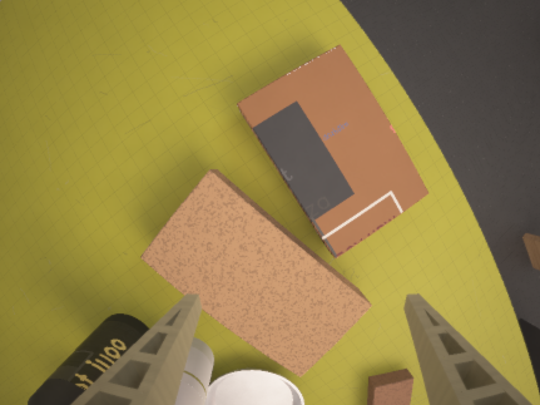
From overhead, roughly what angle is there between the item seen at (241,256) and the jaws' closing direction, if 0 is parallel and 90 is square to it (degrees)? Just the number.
41
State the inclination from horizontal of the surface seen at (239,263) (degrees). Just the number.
0
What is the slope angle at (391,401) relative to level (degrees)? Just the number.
0
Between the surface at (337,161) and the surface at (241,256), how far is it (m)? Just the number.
0.089
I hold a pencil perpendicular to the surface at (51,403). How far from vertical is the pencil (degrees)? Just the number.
68
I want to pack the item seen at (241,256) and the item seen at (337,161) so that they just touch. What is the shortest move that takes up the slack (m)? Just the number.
0.008
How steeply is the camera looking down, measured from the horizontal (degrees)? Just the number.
84
